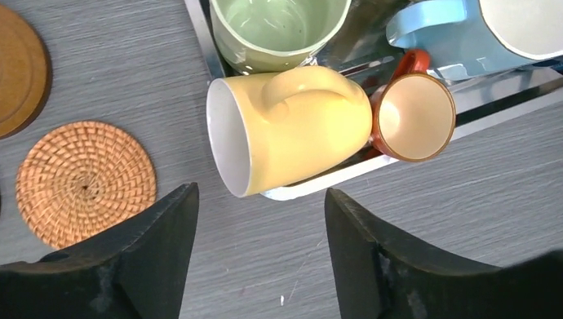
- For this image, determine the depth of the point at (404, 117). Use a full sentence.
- In camera coordinates, the point at (404, 117) has a depth of 10.2 in.
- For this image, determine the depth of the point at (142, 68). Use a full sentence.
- In camera coordinates, the point at (142, 68) has a depth of 11.2 in.
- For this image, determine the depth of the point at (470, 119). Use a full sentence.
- In camera coordinates, the point at (470, 119) has a depth of 12.8 in.
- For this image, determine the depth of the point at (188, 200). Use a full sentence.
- In camera coordinates, the point at (188, 200) has a depth of 5.2 in.
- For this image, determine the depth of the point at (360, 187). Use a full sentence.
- In camera coordinates, the point at (360, 187) has a depth of 12.3 in.
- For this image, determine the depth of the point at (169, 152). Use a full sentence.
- In camera coordinates, the point at (169, 152) has a depth of 11.3 in.
